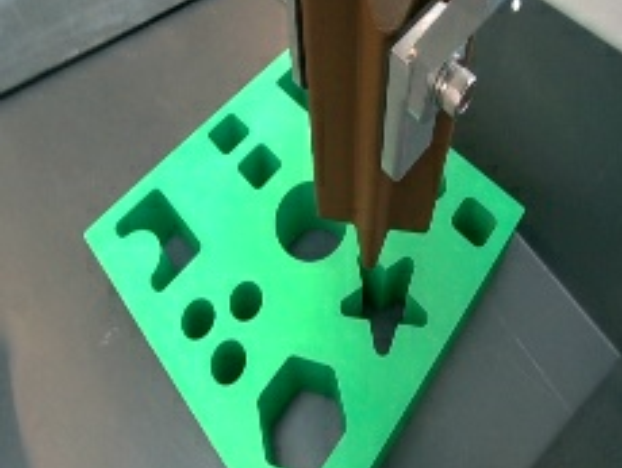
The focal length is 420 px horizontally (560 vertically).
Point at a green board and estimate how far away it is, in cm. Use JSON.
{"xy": [209, 250], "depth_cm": 29.7}
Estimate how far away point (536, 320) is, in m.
0.321
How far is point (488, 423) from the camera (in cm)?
28.8
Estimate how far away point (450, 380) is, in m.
0.302
